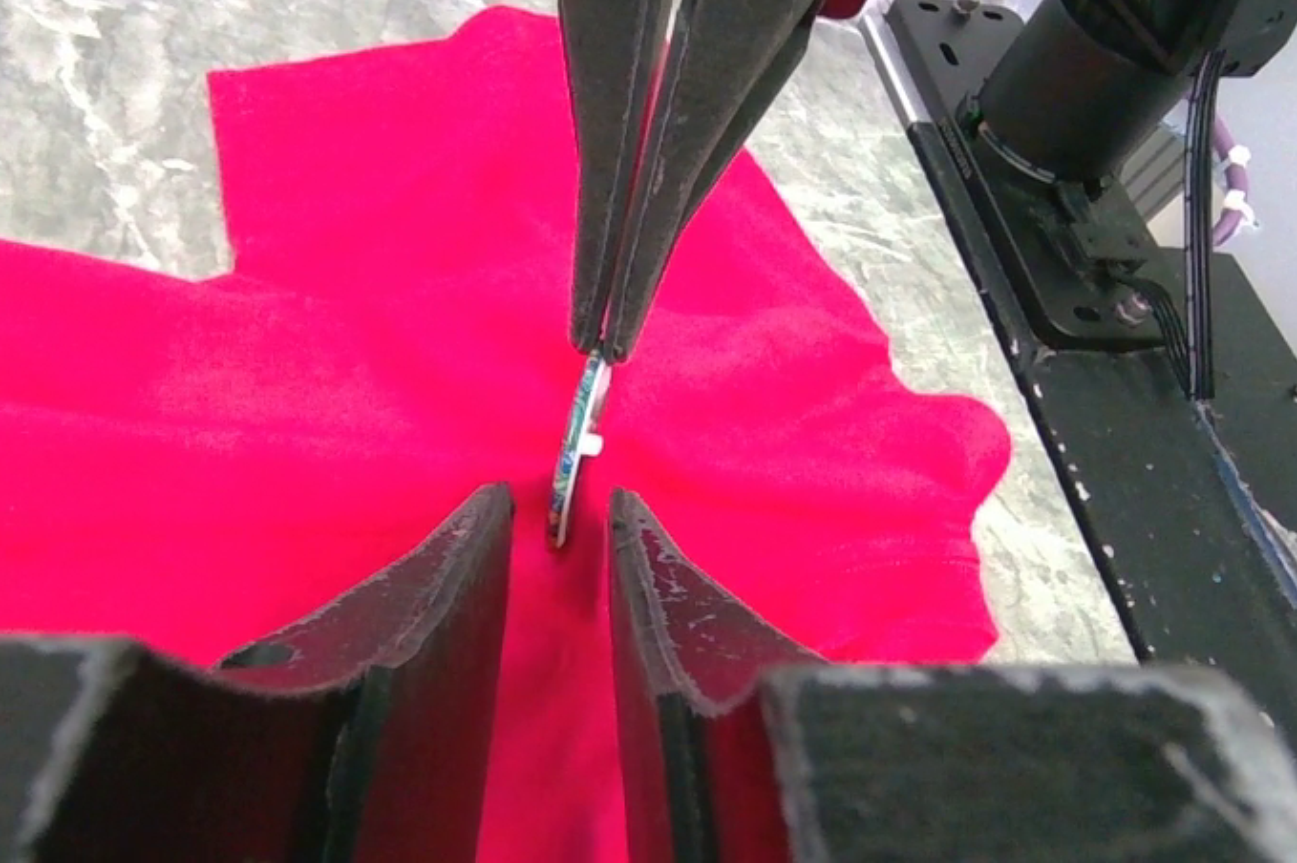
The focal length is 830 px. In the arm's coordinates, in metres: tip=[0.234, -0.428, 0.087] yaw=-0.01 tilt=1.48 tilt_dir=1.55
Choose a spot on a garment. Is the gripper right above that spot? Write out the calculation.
Garment: pixel (107, 447)
Going straight down, the gripper lands at: (532, 600)
Gap right in the picture ~ -0.102 m
Gap up in the picture ~ 0.030 m
Picture right, in the arm's axes = (cos(yaw), sin(yaw)) = (cos(-0.01), sin(-0.01)) = (1.000, -0.010)
Picture up, in the arm's axes = (-sin(yaw), cos(yaw)) = (0.010, 1.000)
Move = gap right * picture right + gap up * picture up = -0.102 * (1.000, -0.010) + 0.030 * (0.010, 1.000) = (-0.102, 0.031) m
Target = tip + move = (0.234, -0.428) + (-0.102, 0.031) = (0.132, -0.397) m
Length of the move = sqrt((-0.102)**2 + 0.031**2) = 0.107 m
Lined up (within 0.02 m)? 0.107 >= 0.02, so no
